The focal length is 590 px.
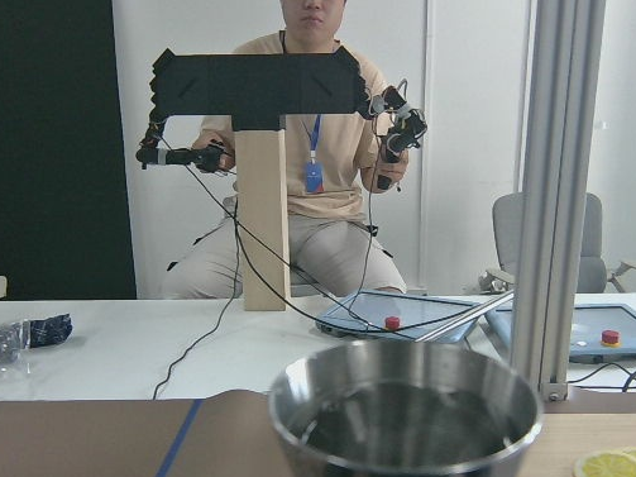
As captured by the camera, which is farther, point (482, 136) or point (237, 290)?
point (482, 136)

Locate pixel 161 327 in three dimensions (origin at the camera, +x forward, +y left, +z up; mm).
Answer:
(1237, 326, -185)

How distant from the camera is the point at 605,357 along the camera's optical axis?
0.98 meters

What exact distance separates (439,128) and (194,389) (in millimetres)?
1869

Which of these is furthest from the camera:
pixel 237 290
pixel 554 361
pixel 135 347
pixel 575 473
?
pixel 237 290

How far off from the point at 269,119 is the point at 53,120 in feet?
5.04

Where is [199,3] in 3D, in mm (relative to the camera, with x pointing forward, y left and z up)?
(2451, 478, 949)

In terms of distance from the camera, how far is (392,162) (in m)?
1.44

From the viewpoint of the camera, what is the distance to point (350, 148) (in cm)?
170.8

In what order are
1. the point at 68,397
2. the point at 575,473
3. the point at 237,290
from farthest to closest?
the point at 237,290, the point at 68,397, the point at 575,473

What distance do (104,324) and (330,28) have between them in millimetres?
992

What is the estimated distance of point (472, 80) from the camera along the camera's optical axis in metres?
2.48

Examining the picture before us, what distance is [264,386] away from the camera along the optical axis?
3.135ft

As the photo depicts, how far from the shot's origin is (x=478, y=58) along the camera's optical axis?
245.9cm

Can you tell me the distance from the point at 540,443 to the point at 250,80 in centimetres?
90.8

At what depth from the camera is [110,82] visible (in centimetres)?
240.1

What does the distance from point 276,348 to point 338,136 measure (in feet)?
2.57

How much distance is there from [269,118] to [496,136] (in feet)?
5.15

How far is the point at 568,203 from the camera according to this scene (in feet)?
1.99

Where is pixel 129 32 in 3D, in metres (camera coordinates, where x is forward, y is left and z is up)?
(2.467, 0.761, 0.834)

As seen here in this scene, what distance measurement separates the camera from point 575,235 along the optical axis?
615 mm

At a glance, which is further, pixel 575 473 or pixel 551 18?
pixel 551 18

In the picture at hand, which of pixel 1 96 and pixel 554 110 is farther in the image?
pixel 1 96
